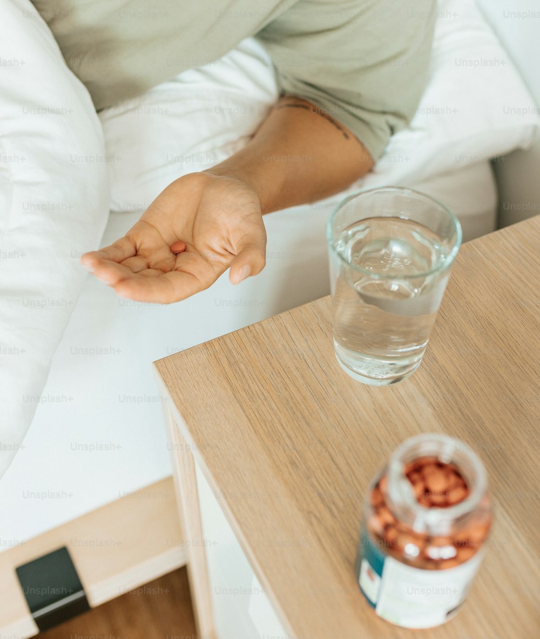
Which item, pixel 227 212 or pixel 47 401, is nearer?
pixel 227 212

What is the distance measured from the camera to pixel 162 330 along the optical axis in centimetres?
71

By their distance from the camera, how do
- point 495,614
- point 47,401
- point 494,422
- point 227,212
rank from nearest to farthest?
point 495,614 < point 494,422 < point 227,212 < point 47,401

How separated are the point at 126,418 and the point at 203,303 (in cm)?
17

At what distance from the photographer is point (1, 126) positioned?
0.64 metres

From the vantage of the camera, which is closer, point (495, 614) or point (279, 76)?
point (495, 614)

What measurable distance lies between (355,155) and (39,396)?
1.68 feet

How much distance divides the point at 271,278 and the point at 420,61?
375 mm

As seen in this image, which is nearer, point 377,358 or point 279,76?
point 377,358

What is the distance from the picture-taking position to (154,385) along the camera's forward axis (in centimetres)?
72

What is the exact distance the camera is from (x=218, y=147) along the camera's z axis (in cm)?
81

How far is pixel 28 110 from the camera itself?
2.13 ft

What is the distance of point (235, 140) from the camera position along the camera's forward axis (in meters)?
0.83

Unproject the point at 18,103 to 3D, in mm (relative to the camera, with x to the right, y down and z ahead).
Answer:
(-274, -235, 646)

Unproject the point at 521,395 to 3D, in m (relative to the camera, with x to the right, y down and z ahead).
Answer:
(0.20, 0.06, 0.48)

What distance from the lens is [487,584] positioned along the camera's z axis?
388 mm

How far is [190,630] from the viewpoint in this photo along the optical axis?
39.7 inches

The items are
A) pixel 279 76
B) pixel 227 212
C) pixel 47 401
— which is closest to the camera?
pixel 227 212

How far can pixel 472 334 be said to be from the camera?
52cm

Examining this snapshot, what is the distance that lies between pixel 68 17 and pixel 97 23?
4 cm

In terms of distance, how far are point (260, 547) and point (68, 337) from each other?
1.29 feet

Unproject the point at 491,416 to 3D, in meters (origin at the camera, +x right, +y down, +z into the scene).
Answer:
(0.18, 0.08, 0.47)

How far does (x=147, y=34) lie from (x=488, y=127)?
0.48 meters
